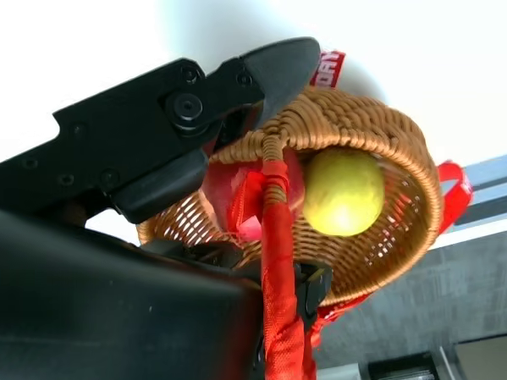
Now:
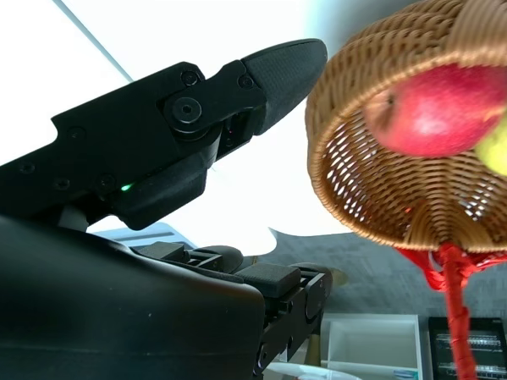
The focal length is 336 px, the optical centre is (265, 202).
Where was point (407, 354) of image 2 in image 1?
out of view
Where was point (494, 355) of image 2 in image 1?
out of view
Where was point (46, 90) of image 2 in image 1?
out of view
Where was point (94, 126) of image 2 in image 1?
on the gripper
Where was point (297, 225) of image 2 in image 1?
hidden
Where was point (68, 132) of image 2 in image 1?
on the gripper
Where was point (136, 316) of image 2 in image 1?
on the gripper
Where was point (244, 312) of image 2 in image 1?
on the gripper
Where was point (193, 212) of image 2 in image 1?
hidden
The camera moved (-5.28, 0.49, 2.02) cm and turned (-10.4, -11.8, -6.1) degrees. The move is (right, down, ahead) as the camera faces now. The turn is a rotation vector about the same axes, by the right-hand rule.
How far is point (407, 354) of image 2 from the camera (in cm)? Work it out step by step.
Same point in image 1: out of view, so can't triangulate
Depth ≈ 335.5 cm
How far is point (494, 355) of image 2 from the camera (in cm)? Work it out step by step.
Same point in image 1: out of view, so can't triangulate
Depth ≈ 268.3 cm
